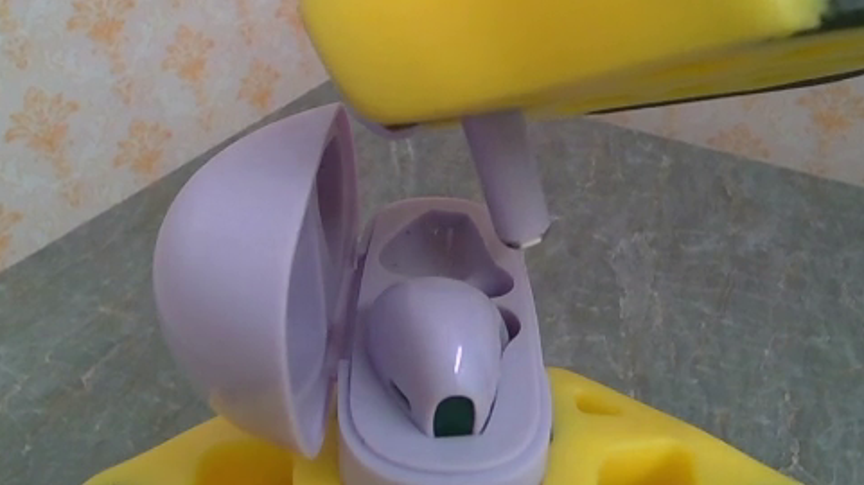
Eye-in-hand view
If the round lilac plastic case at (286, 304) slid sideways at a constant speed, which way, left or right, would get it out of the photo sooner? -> left
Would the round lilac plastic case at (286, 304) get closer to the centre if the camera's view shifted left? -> yes
